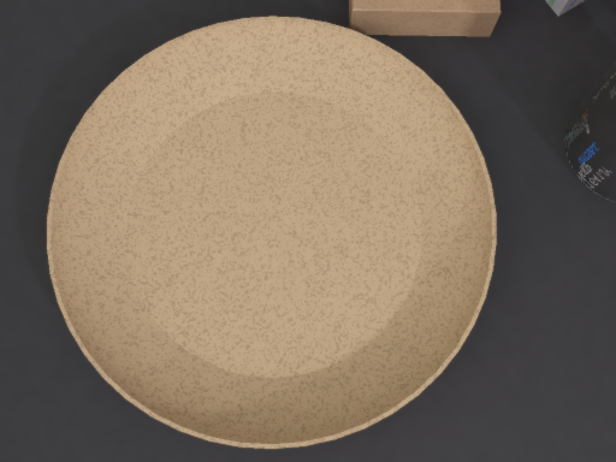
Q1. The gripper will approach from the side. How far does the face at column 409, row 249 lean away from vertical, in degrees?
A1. 90

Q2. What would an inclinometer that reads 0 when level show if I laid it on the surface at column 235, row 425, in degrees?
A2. 38

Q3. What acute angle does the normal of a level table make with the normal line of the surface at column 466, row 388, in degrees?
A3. 0

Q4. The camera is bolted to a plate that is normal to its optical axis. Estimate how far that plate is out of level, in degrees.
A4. 16

